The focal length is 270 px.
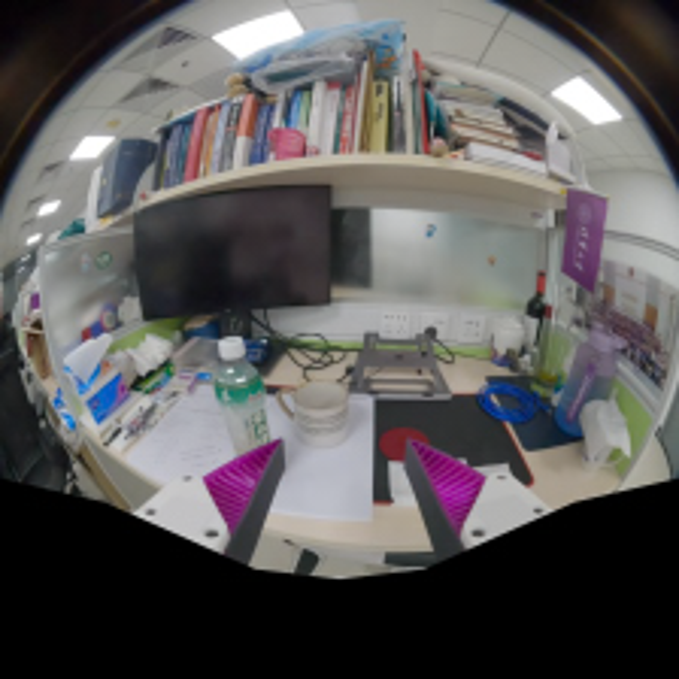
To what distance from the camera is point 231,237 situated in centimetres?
58.8

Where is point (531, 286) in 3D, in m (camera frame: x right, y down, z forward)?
(0.592, -0.161, 0.649)

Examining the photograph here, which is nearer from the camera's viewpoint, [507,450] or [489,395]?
[507,450]

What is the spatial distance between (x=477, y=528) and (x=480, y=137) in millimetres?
589

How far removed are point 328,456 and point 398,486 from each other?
12.2cm

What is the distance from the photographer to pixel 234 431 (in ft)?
0.939

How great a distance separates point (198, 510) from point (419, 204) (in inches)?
29.21

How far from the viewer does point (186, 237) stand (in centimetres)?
56.0

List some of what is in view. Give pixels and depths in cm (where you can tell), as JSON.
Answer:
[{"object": "black monitor", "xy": [231, 250], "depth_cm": 60.0}, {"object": "desk", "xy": [577, 462]}, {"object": "clear water bottle", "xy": [237, 389]}, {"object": "dark mat", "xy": [468, 428], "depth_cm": 43.6}]

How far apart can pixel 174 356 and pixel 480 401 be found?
0.756m

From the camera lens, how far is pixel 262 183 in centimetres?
52.5

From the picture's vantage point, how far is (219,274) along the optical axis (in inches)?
24.31

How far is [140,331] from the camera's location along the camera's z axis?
1.950ft

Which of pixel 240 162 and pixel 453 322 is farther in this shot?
pixel 453 322

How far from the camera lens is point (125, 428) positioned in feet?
1.265

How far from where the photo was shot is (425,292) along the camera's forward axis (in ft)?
2.372

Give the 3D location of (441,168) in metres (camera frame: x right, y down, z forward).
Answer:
(0.181, -0.307, 0.380)
